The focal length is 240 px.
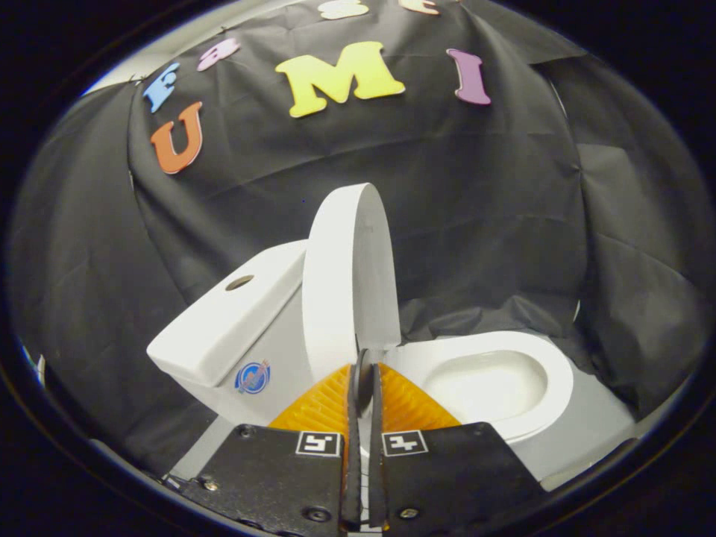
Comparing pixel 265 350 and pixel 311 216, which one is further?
pixel 311 216

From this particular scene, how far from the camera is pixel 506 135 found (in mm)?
600

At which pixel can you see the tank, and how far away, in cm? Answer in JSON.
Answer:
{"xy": [227, 321], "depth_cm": 21.3}

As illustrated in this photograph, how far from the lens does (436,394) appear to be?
0.444 metres

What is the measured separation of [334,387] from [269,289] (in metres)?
0.196

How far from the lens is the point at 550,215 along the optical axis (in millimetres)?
682

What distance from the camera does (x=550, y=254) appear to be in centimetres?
76.2

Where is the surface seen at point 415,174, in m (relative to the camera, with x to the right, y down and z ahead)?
(0.193, -0.374, 0.753)

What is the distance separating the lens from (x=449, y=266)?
94.0 centimetres

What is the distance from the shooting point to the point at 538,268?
0.826m

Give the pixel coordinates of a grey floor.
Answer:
(591, 432)

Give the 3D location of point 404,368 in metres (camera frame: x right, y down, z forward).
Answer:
(0.100, 0.251, 0.475)

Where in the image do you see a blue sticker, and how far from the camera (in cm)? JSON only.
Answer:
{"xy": [253, 377], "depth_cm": 21.3}

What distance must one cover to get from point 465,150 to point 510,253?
51.9 cm

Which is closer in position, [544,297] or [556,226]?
[556,226]

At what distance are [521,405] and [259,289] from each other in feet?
1.829

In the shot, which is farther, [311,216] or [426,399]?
[311,216]

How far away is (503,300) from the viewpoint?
3.191 feet

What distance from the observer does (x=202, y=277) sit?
3.154 feet

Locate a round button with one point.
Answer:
(239, 282)

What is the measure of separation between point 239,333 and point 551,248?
3.514 feet
